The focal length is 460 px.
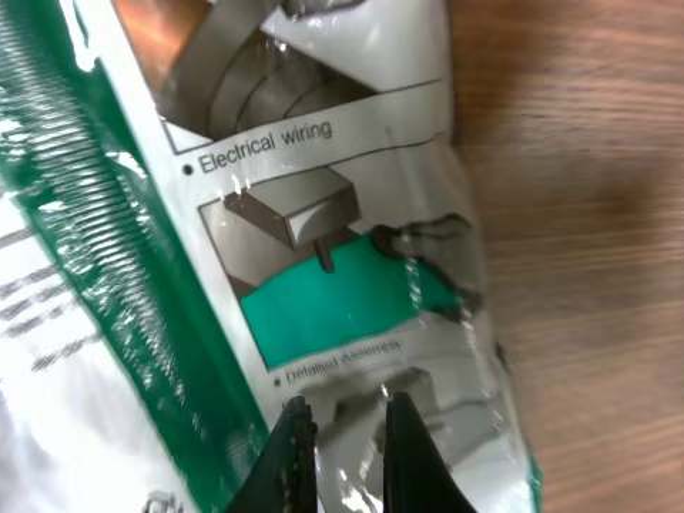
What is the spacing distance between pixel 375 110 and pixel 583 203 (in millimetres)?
73

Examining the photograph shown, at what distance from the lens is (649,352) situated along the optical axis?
149 millimetres

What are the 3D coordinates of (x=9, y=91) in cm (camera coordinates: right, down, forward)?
(-4.9, -2.4, 7.0)

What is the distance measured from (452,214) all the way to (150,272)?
0.058 m

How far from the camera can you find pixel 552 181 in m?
0.116

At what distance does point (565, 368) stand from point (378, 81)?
0.351ft

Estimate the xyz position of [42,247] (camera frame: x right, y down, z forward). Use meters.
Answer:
(-0.049, -0.002, 0.078)

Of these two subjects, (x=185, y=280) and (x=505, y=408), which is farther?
(x=505, y=408)

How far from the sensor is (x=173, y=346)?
8.8 centimetres

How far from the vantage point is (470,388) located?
110 millimetres

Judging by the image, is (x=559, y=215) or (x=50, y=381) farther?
(x=559, y=215)

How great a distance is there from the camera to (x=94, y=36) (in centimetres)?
6.9

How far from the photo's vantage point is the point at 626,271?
0.134 meters

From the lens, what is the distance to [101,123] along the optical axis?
0.073m

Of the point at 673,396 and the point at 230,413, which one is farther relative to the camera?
the point at 673,396

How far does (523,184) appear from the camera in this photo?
114 mm

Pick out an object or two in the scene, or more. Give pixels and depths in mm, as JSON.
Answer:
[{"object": "package", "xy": [191, 244], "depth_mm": 82}]

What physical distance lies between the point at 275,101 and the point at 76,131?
3.1 cm
